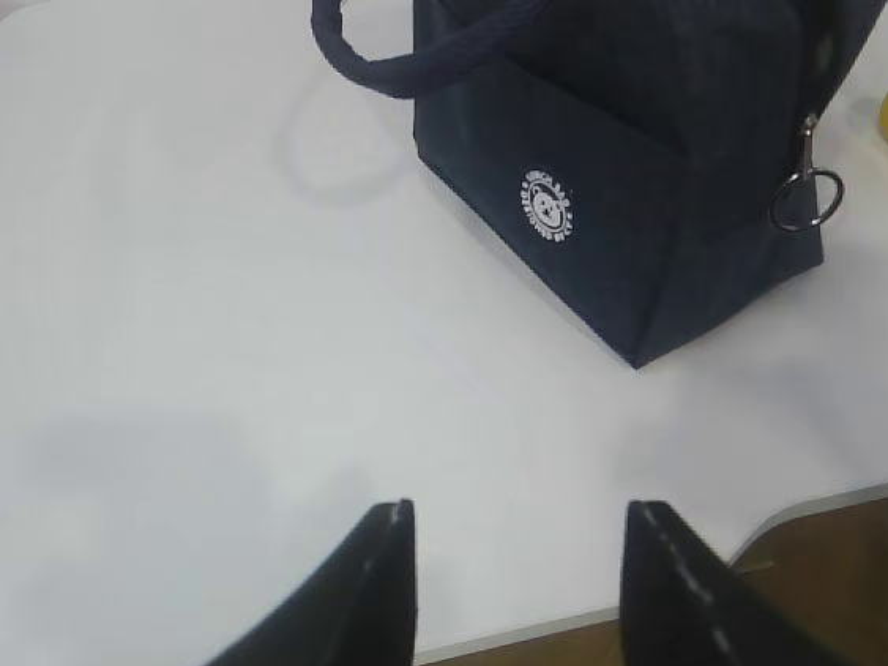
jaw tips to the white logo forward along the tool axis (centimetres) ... 27
